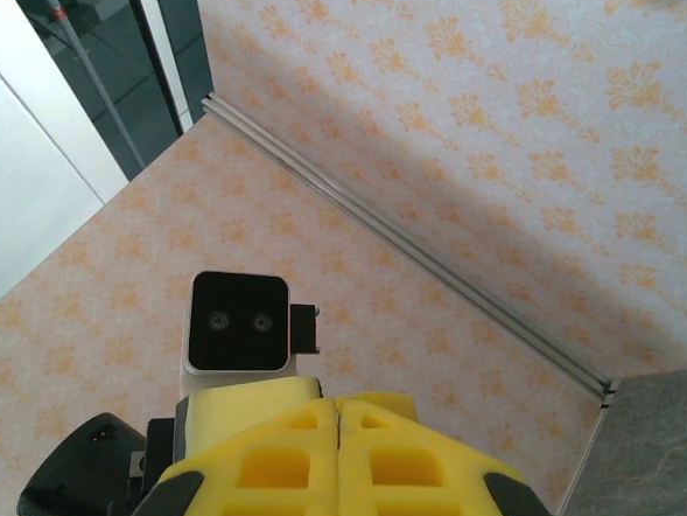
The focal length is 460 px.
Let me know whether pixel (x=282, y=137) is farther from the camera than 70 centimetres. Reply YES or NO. YES
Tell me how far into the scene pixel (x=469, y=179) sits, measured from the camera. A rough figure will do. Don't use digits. sixty-six centimetres
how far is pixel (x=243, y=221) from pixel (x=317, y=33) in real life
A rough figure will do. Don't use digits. thirty-eight centimetres
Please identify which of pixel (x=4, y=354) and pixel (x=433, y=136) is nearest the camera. pixel (x=433, y=136)
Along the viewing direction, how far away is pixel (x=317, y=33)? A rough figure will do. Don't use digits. sixty-two centimetres
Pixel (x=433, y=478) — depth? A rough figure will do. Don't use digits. seven centimetres
